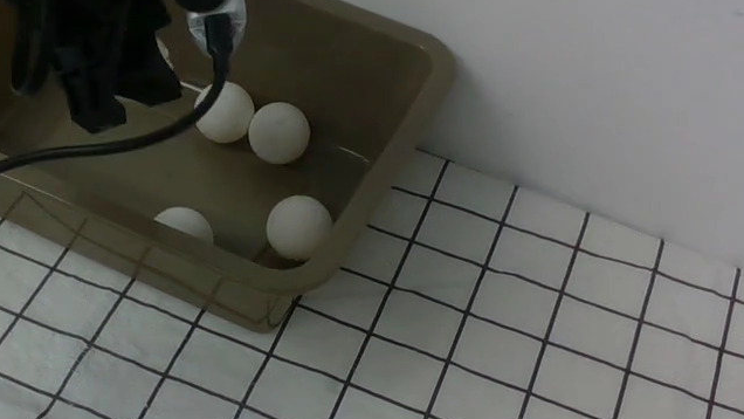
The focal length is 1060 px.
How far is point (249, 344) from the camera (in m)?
0.626
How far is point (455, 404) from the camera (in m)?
0.604
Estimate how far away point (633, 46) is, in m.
0.602
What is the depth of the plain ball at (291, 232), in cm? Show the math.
Physical size ≈ 4.0 cm
Opposite edges: (275, 251), (319, 202)
Size in the image = √((319 - 275)² + (251 - 202)²) = 66 px
Depth = focal length × physical size / size in the image = 1060 × 4.0 / 66 = 64.2 cm
